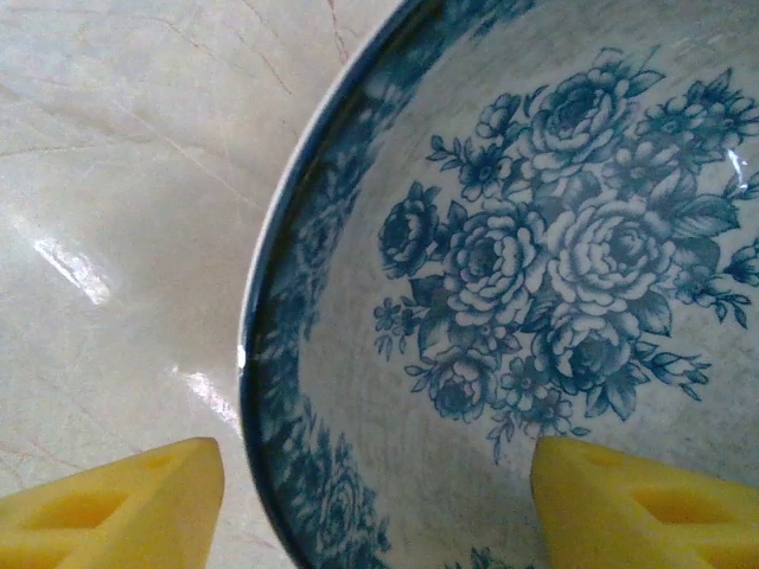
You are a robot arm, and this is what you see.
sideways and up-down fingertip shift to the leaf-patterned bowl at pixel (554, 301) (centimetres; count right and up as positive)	(4.0, 2.4)
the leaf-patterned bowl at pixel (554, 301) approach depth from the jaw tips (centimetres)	2.3
